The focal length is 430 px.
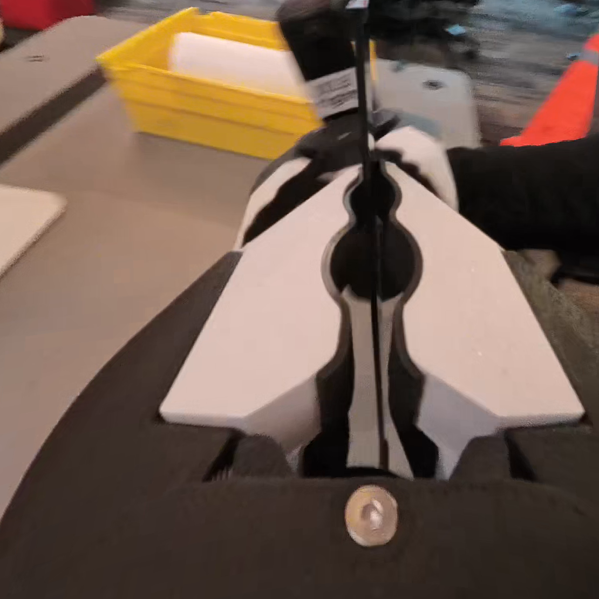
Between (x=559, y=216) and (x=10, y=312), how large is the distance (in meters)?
0.485

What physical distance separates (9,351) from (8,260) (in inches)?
3.96

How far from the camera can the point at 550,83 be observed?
88.91 inches

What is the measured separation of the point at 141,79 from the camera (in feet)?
1.661

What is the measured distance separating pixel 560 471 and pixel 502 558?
0.015 meters

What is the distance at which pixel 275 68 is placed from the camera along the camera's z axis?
19.30 inches

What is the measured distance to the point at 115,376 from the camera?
79 millimetres

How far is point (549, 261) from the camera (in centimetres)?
98.8

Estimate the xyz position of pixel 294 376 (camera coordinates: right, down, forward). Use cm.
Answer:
(0.0, 1.2, 7.4)

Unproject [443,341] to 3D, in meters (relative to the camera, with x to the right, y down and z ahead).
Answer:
(0.025, 0.007, 0.074)

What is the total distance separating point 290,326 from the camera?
81 millimetres

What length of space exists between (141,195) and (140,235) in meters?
0.066

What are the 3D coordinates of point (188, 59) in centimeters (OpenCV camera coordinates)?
(-12.7, -27.5, 48.3)

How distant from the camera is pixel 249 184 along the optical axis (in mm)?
526

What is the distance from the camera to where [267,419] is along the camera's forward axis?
70 millimetres

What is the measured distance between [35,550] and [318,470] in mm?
288

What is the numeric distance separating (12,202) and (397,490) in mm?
549

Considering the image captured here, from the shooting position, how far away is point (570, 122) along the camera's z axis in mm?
1523
